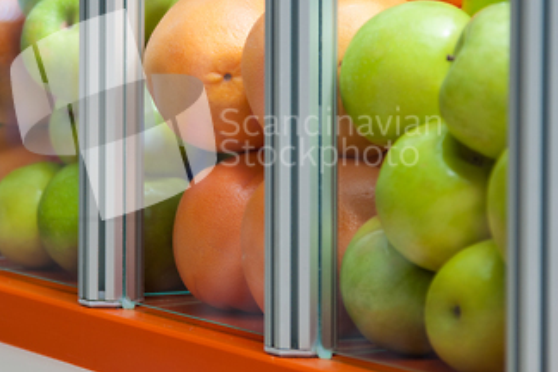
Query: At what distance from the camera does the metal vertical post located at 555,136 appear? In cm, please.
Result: 74.3 cm
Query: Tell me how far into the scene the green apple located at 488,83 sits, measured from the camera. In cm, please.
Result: 78.0 cm
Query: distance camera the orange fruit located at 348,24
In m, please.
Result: 0.876 m
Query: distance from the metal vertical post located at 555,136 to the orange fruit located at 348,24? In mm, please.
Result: 173 mm
